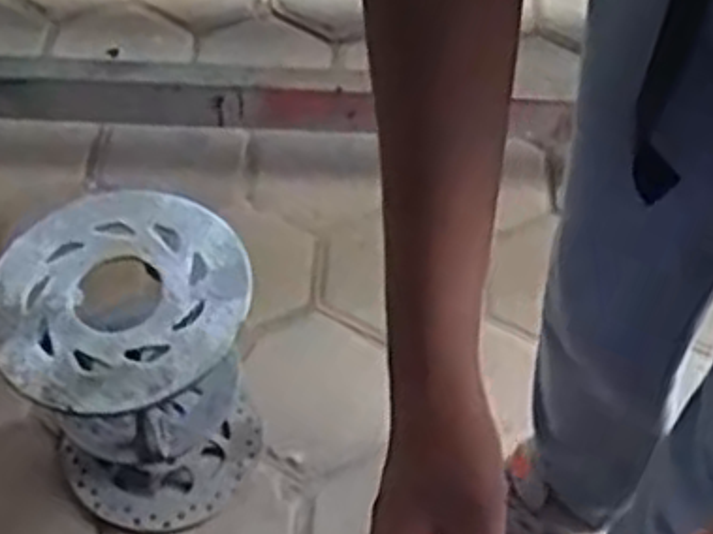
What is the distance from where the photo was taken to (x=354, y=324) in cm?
138.3

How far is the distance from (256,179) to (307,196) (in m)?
0.07

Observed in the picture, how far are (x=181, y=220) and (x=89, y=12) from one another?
694mm

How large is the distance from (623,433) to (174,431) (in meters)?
0.43

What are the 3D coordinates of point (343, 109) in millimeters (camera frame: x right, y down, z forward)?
(-16, -188, 1366)

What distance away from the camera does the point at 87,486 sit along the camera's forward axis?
121.5 cm

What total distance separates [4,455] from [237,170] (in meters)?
0.49

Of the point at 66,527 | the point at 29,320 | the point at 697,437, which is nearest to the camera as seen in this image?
the point at 697,437

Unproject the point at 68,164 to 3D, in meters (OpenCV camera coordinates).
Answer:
(-0.375, -0.134, 1.502)

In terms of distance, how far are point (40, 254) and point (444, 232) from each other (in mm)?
640

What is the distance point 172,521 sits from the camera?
119.7 cm

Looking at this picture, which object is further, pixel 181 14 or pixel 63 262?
pixel 181 14

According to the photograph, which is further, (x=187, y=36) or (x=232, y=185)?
(x=187, y=36)

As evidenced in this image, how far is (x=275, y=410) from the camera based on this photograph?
1294 mm

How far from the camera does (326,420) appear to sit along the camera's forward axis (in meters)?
1.29

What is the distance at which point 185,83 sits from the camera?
4.489 feet

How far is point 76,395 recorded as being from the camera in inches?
39.45

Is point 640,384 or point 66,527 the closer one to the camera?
point 640,384

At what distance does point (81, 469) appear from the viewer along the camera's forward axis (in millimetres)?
1222

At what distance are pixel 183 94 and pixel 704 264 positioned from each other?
773 mm

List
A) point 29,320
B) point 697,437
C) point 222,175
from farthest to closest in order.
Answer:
point 222,175 > point 29,320 > point 697,437

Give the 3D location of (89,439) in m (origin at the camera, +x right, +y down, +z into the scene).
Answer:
(-0.262, 0.169, 1.132)

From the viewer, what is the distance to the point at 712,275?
0.78m
